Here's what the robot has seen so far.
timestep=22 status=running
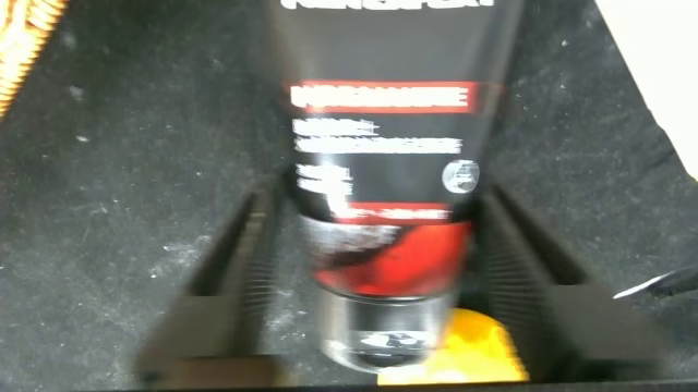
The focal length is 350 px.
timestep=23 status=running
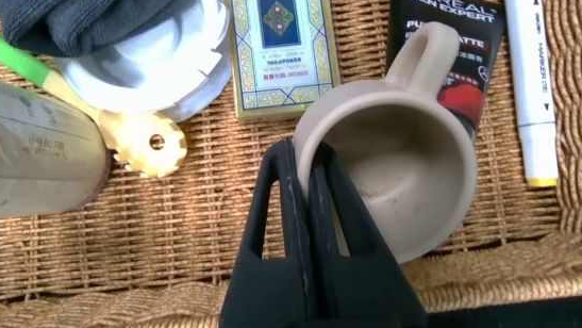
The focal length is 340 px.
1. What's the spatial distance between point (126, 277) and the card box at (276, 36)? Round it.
In the real scene, point (126, 277) and the card box at (276, 36) are separated by 17 cm, point to point.
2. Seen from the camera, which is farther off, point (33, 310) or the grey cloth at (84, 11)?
Of point (33, 310) and the grey cloth at (84, 11), the more distant from the viewpoint is point (33, 310).
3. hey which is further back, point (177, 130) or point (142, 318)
Between point (177, 130) and point (142, 318), the greater distance from the camera belongs to point (177, 130).
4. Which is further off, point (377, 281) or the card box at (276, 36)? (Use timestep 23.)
Comparing how far point (377, 281) and the card box at (276, 36) are from the camera, the farther is the card box at (276, 36).
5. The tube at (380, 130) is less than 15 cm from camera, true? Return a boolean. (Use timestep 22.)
true
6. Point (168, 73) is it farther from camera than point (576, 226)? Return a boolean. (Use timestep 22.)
false
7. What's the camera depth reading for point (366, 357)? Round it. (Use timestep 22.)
Seen from the camera, point (366, 357) lies at a depth of 10 cm.
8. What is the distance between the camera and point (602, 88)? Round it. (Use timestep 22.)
The z-distance from the camera to point (602, 88) is 11 cm.
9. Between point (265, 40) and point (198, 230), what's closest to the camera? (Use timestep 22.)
Of point (265, 40) and point (198, 230), the one in front from the camera's view is point (265, 40).
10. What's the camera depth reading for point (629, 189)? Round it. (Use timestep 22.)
The depth at point (629, 189) is 13 cm.
